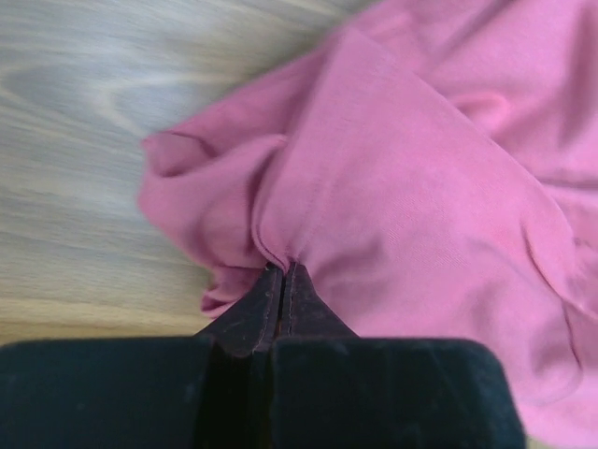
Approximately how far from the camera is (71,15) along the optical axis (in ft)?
0.40

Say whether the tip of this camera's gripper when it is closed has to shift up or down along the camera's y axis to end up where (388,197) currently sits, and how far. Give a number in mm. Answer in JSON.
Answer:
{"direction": "up", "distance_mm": 30}

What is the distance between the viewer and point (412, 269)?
17.6 cm

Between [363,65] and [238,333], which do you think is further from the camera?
[363,65]

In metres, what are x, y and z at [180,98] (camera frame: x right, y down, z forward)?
(-0.046, -0.050, 0.138)

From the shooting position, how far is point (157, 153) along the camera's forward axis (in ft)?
0.46

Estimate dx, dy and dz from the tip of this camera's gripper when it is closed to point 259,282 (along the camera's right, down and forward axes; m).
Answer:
(-0.008, 0.001, -0.033)

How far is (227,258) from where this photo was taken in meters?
0.16

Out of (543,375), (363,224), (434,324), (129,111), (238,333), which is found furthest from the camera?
(543,375)

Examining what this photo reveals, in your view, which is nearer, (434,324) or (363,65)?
(363,65)

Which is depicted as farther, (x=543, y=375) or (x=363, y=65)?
(x=543, y=375)

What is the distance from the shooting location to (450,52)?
0.486 feet

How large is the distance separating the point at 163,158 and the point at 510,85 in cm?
14.9

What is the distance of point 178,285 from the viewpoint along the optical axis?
16.6 centimetres

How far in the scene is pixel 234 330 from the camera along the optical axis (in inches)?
3.14

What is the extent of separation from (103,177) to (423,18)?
141mm

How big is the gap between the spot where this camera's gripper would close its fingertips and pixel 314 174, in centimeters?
4.1

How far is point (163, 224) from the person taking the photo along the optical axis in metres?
0.15

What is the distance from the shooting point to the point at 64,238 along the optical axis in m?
0.15

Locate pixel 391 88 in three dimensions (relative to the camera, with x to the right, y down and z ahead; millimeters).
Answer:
(36, -57, 146)

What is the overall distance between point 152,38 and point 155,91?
1.8 cm

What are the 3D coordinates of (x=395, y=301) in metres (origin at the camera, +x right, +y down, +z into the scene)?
(0.046, 0.035, 0.179)

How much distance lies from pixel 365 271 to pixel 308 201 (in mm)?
45

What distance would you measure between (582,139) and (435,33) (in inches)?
3.40

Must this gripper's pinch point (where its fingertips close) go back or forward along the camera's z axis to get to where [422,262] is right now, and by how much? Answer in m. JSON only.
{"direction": "forward", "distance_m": 0.026}

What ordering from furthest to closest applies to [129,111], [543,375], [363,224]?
[543,375] → [363,224] → [129,111]

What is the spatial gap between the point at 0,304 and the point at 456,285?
21.0cm
